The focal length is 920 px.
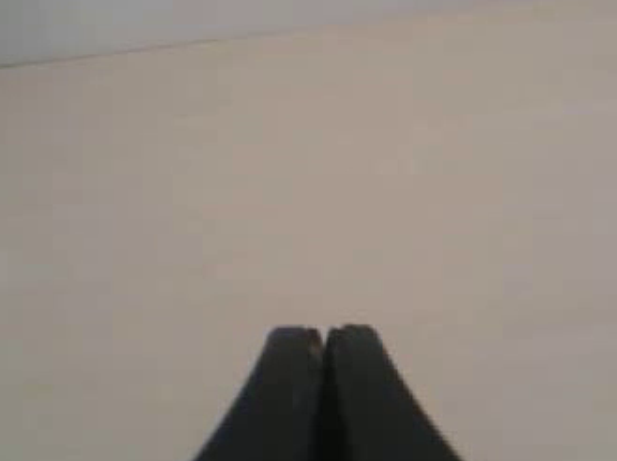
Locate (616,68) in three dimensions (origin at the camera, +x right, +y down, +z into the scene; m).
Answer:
(0.193, -0.101, 0.571)

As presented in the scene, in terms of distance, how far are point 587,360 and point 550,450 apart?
4.9 centimetres

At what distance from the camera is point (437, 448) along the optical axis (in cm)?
8.9

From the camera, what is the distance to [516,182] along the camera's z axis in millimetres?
487

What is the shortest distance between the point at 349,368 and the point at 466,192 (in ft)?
1.286

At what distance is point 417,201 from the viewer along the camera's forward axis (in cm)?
48.6

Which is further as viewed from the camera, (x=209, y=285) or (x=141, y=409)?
(x=209, y=285)

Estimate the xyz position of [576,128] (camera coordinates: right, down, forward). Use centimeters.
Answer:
(15.3, -5.8, 52.2)

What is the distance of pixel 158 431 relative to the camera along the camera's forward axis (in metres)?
0.383

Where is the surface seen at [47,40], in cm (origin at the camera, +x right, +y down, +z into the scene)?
(-19.3, -14.1, 67.8)

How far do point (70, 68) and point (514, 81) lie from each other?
0.319m

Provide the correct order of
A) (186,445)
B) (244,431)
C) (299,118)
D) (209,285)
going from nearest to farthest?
(244,431) < (186,445) < (209,285) < (299,118)

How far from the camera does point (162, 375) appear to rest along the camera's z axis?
1.337 feet

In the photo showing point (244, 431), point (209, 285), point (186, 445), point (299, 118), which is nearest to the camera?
point (244, 431)

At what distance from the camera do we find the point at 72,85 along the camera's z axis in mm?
645

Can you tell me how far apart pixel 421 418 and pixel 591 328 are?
323mm

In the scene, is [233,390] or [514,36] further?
[514,36]

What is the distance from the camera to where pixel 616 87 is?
55.2cm

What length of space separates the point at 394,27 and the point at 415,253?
0.264m

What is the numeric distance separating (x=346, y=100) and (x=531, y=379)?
0.254 m

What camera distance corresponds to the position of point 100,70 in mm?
659

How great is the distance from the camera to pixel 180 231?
0.490 metres

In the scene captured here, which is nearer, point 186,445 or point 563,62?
point 186,445
